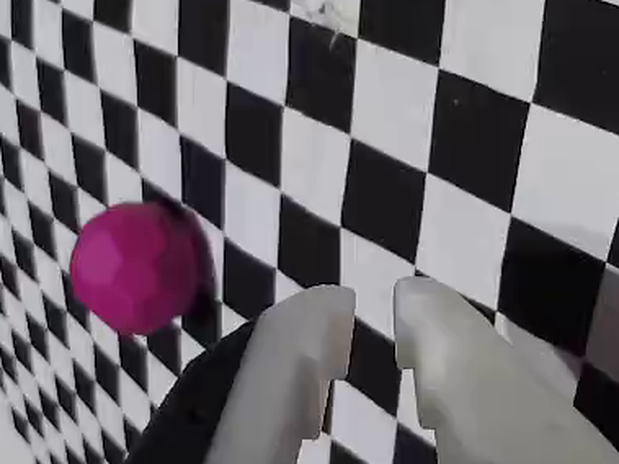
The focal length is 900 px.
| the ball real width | 37 mm |
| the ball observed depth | 209 mm |
